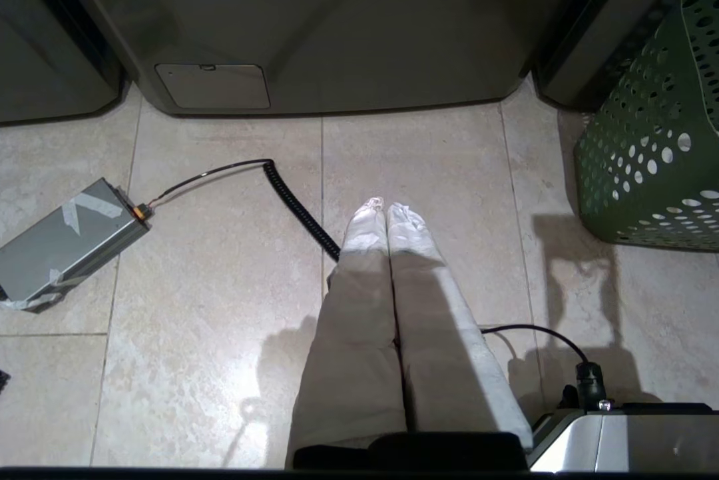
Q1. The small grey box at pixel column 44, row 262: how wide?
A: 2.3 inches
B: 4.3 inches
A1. B: 4.3 inches

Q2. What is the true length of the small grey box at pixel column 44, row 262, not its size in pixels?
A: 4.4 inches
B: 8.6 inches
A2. B: 8.6 inches

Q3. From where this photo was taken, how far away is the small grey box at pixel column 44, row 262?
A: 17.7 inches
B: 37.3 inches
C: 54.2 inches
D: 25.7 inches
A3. D: 25.7 inches

